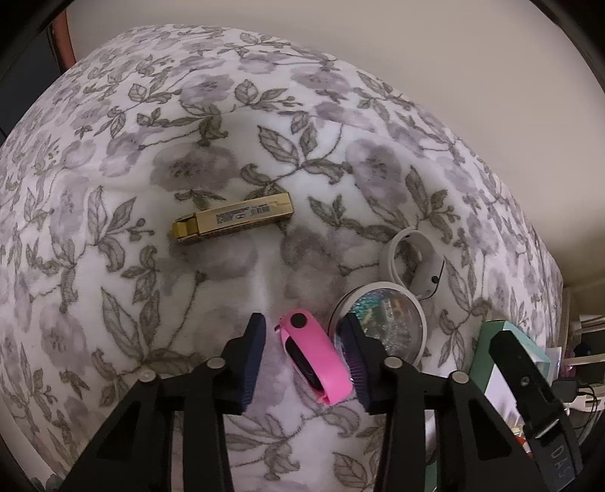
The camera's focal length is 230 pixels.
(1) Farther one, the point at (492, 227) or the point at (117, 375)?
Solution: The point at (492, 227)
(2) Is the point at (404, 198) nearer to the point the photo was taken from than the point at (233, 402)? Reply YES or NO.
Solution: NO
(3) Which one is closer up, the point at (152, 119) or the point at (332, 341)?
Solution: The point at (332, 341)
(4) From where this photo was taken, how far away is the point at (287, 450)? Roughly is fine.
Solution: Roughly 129 mm
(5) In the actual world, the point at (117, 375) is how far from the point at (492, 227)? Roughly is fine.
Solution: Roughly 426 mm
